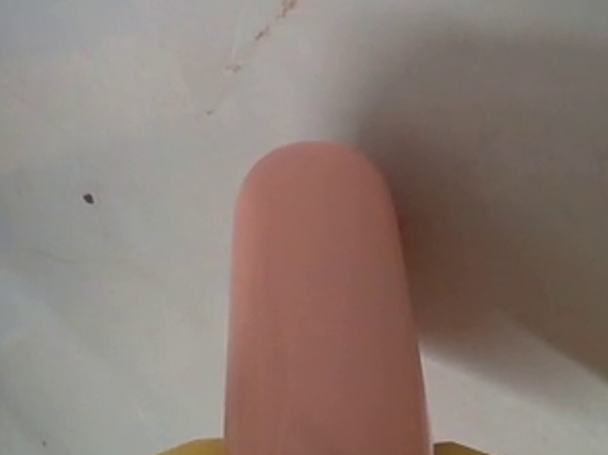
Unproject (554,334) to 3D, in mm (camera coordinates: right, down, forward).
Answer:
(33, 14, 101)

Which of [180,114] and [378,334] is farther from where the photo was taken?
[180,114]

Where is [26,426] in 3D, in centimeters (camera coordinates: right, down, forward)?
(-10.2, 7.3, 28.5)

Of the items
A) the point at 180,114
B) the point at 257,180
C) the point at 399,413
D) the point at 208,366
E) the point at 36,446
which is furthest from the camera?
the point at 36,446

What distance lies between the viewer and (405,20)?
3.87 inches

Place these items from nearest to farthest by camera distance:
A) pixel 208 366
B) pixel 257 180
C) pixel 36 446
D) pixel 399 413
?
pixel 399 413 → pixel 257 180 → pixel 208 366 → pixel 36 446

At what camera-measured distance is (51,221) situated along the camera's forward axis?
20.1 centimetres

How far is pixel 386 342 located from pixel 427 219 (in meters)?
0.033

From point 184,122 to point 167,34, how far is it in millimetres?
16

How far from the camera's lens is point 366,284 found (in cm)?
8.4

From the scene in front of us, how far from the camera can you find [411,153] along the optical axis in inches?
4.18

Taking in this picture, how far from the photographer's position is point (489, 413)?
0.114 m

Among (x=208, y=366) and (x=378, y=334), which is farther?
(x=208, y=366)

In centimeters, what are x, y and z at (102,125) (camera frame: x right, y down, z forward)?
(-4.3, -2.2, 16.3)

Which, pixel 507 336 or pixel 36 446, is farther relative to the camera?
pixel 36 446

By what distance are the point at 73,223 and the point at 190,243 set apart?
0.164ft

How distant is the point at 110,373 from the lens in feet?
0.690

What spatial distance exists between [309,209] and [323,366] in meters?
0.020

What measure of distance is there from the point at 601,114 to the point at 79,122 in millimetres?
119

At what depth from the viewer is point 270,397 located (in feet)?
0.253

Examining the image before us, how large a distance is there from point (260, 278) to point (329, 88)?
3.8 cm

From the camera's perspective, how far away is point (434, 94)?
0.099 meters

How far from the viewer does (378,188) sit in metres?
0.095
